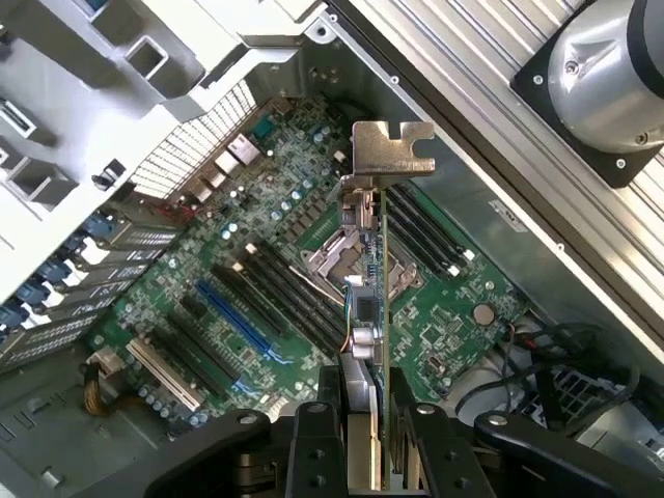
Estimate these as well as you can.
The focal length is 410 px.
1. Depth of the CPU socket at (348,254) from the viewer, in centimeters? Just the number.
38.1
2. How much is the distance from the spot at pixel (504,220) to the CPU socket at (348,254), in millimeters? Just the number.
146
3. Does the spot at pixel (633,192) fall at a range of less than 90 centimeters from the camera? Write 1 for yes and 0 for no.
1
